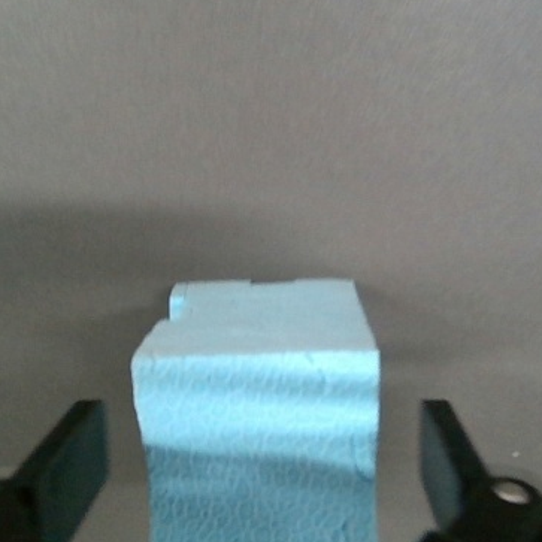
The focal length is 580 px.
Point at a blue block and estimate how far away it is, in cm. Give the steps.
Pixel: (257, 378)
Edges: (141, 431), (376, 425)
Size in the image = sqrt((376 - 141)^2 + (431 - 425)^2) = 235 px
Actual size: about 5.5 cm
Distance = focal length * actual size / size in the image = 580 * 5.5 / 235 = 13.6 cm
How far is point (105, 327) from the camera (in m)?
0.198
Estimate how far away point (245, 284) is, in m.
0.194
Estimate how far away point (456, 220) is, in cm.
19.6
